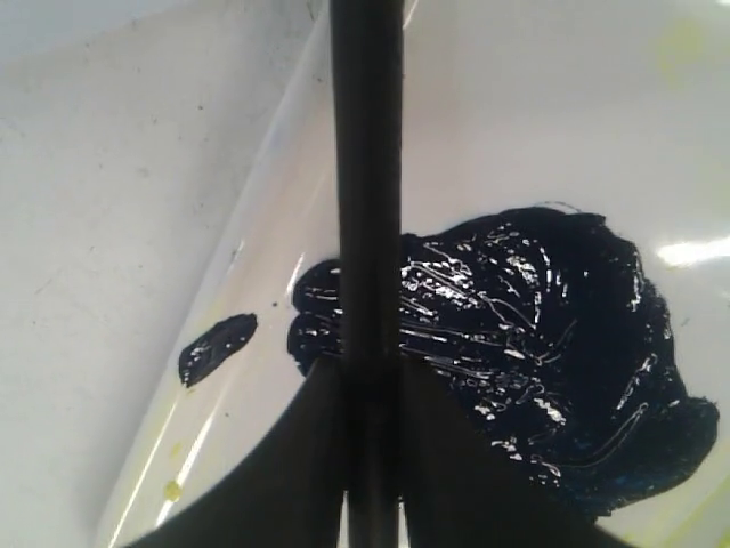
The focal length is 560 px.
From the camera's viewpoint, the farther of the point at column 699, row 258 and the point at column 418, row 40 is the point at column 699, row 258.
The image puts the point at column 704, row 35 at a depth of 126 mm.
From the lens, the point at column 622, row 247 is about 147 mm away.
The nearer to the camera, of the point at column 257, row 339 and the point at column 411, row 57, is the point at column 411, row 57.
The range from the camera to the point at column 446, row 77 is 129 mm.
Between the point at column 411, row 57 and the point at column 418, row 40, the distance is 4 mm.
The distance from the point at column 622, row 247 to the point at column 704, row 35 is 52 mm.
The straight-line distance between the point at column 699, row 258 and the point at column 446, row 77 is 84 mm.
